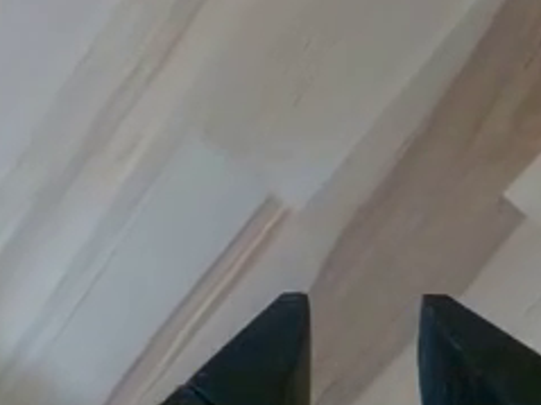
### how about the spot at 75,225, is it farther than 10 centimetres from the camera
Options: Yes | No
Yes

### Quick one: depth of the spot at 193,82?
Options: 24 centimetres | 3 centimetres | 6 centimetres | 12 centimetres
24 centimetres

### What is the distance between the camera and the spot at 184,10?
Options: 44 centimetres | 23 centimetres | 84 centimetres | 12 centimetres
23 centimetres

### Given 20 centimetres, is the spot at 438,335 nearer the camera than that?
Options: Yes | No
Yes

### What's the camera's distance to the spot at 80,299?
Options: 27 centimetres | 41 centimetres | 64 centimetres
27 centimetres

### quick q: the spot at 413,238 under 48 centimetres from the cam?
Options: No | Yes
Yes

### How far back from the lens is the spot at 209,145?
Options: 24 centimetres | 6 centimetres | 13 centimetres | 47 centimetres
24 centimetres

